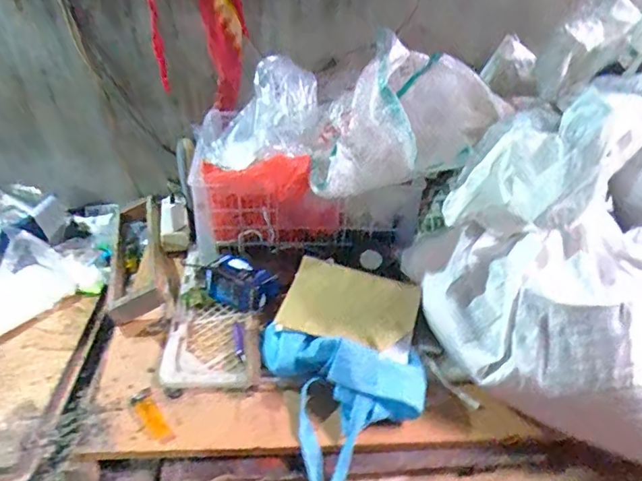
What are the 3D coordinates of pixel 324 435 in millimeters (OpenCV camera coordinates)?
(5, 266, 692)

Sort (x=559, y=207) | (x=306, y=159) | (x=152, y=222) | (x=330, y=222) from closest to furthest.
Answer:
1. (x=559, y=207)
2. (x=306, y=159)
3. (x=330, y=222)
4. (x=152, y=222)

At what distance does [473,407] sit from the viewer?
2.393ft

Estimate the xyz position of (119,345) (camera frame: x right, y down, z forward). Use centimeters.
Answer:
(-31.8, 16.6, 80.0)

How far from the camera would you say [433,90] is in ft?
2.83

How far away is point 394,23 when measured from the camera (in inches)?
39.07

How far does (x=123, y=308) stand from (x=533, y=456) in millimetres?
656

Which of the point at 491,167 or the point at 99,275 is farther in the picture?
the point at 99,275

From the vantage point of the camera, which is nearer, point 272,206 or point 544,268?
point 544,268

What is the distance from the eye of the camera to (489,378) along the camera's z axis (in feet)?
2.23

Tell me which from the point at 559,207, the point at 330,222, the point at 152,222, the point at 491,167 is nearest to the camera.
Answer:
the point at 559,207

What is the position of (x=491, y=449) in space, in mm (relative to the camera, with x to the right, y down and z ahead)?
(235, 288, 697)

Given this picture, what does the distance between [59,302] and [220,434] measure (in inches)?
17.49

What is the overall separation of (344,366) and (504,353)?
0.702 feet

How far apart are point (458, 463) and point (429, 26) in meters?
0.81

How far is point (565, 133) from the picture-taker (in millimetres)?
748

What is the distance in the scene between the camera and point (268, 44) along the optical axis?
3.469 feet

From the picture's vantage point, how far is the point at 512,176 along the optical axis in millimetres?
694

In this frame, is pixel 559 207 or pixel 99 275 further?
pixel 99 275

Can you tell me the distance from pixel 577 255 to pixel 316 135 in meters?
0.46

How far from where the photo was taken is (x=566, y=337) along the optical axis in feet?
2.12

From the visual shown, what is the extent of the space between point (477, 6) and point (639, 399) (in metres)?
0.79

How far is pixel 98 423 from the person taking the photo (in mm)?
678
